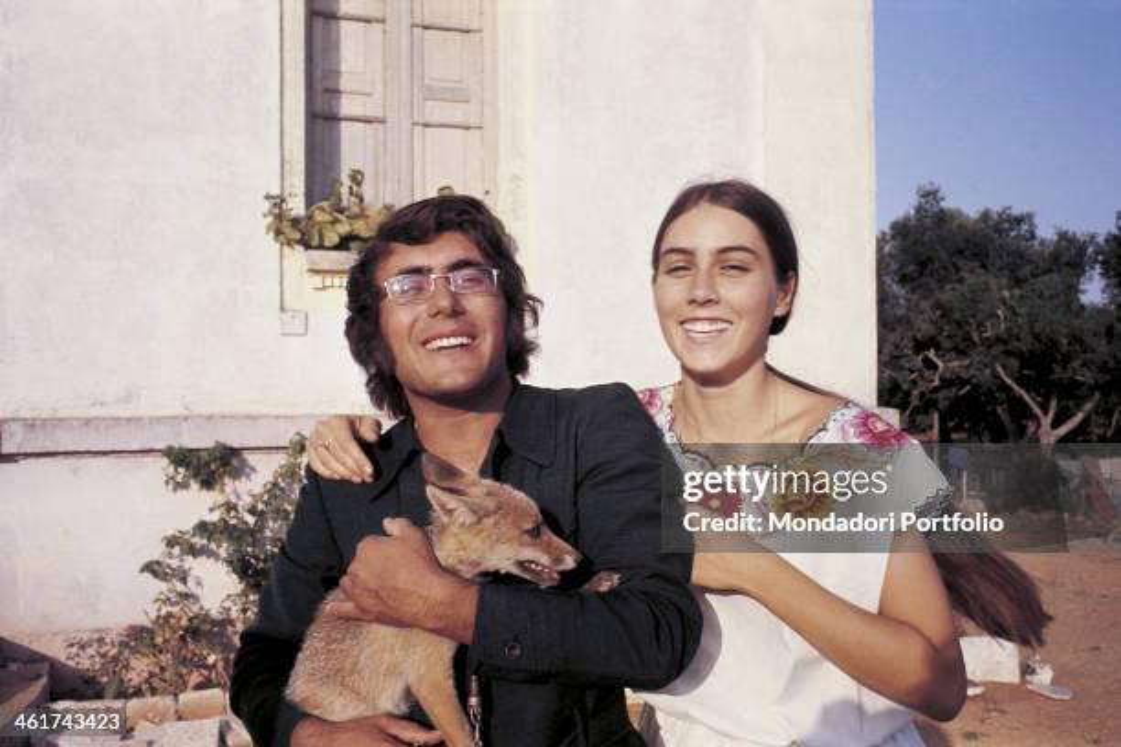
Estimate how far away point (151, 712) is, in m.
5.074
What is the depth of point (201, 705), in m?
5.141
